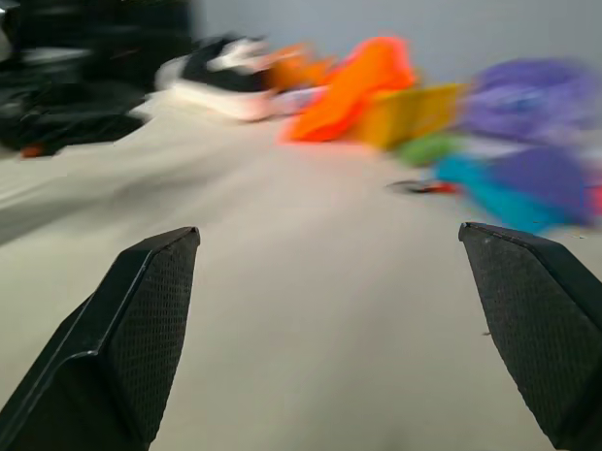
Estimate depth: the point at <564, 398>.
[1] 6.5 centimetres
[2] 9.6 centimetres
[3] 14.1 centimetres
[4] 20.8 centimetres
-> [1] 6.5 centimetres
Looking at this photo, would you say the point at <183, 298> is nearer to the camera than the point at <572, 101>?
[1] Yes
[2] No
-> [1] Yes
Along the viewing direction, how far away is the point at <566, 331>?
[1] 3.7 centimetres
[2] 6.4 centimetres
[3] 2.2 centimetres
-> [2] 6.4 centimetres
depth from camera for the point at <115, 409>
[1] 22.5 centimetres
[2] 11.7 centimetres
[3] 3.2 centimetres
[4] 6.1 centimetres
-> [4] 6.1 centimetres
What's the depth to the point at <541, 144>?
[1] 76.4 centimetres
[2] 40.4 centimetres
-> [2] 40.4 centimetres
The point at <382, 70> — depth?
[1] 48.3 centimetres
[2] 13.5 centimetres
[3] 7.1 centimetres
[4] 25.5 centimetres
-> [1] 48.3 centimetres
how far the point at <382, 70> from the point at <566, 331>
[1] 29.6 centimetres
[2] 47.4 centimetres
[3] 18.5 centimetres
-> [2] 47.4 centimetres
